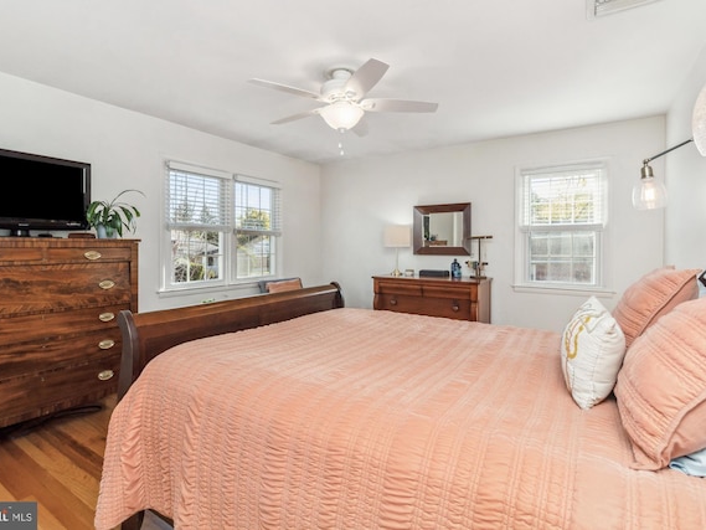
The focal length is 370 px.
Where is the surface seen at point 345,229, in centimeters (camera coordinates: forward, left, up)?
(536, 11, 52)

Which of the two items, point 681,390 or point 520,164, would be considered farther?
point 520,164

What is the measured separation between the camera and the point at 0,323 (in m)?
2.27

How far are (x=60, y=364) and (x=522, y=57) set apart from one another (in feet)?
12.2

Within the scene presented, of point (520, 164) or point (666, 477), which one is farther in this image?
point (520, 164)

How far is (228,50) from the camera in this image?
7.67ft

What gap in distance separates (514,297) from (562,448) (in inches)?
139

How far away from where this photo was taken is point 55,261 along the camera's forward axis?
250 centimetres

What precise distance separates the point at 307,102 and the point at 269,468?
2.85 meters

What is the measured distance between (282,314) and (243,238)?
2.17 meters

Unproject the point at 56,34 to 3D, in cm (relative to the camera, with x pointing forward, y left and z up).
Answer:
(218, 175, 136)

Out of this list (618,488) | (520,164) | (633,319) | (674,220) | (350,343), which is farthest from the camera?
(520,164)

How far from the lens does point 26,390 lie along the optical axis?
7.85 ft

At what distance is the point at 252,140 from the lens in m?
4.29

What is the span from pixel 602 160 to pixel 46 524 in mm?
4937

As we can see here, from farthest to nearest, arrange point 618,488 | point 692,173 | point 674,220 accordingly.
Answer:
point 674,220 → point 692,173 → point 618,488

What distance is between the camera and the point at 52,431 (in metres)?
2.57

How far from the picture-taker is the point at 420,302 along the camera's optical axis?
14.0 ft

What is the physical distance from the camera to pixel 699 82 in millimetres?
2425

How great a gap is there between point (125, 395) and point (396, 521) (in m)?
1.31

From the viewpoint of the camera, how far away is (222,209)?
424 cm

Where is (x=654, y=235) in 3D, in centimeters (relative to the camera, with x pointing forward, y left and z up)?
(360, -288, 28)

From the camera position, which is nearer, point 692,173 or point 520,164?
point 692,173
